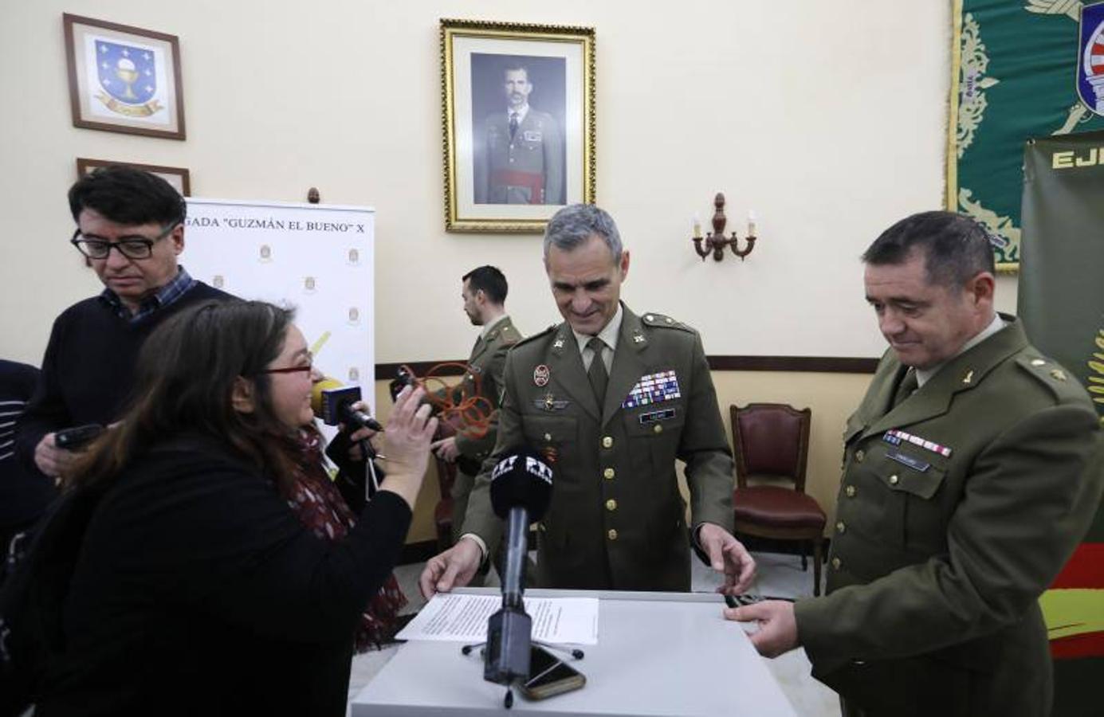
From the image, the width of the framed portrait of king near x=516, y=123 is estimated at fifty-nine centimetres.
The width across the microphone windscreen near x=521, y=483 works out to nine centimetres.
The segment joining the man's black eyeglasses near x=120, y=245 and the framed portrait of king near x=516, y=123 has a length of one hundred eighty-four centimetres.
